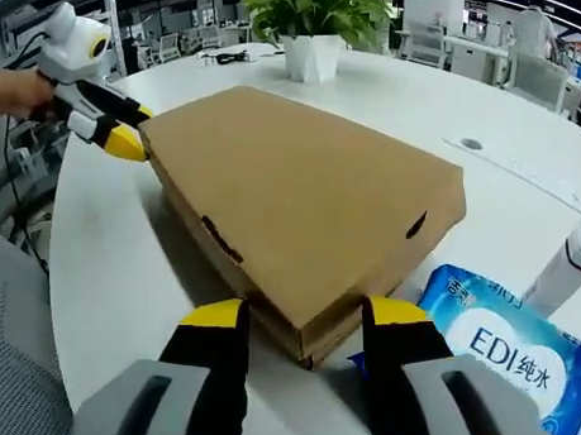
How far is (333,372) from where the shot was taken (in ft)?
0.518

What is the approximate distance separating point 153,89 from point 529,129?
1.132 meters

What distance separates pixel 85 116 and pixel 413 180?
28.7 cm

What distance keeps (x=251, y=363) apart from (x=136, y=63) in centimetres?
295.9

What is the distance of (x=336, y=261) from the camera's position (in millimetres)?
109

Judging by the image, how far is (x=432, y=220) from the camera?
133 mm

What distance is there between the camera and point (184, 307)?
7.93 inches

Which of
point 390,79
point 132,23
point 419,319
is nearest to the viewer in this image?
point 419,319

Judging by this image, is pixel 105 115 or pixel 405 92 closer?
pixel 105 115

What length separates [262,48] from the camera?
1.176m

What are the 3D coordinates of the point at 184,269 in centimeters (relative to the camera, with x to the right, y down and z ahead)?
(-9.7, 5.0, 23.0)

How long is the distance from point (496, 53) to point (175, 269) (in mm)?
3252

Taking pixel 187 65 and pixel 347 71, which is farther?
pixel 187 65

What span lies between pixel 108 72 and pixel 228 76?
5.801ft

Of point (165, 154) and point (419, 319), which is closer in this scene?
point (419, 319)

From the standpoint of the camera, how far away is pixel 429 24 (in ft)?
11.842

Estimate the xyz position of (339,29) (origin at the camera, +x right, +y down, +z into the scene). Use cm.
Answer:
(11.3, -44.0, 50.9)

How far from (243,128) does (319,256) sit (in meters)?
0.143

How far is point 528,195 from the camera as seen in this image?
0.254 meters

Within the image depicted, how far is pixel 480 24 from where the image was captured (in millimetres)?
3412

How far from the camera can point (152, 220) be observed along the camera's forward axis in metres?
0.281

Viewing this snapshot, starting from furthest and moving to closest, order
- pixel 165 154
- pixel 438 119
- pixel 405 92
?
pixel 405 92, pixel 438 119, pixel 165 154

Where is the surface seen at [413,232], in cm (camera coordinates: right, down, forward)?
(6.0, 0.8, 12.1)
